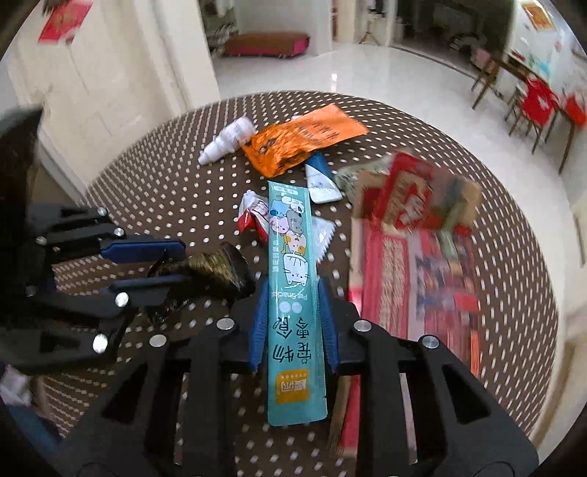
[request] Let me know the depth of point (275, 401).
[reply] about 8.2 centimetres
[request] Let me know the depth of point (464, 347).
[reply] about 8.9 centimetres
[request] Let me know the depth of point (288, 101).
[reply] about 23.5 centimetres
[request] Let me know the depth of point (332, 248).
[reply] about 13.3 centimetres
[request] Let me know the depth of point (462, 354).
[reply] about 8.7 centimetres
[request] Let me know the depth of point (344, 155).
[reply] about 17.4 centimetres
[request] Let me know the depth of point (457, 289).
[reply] about 11.0 centimetres
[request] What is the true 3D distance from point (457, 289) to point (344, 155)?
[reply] about 13.0 centimetres
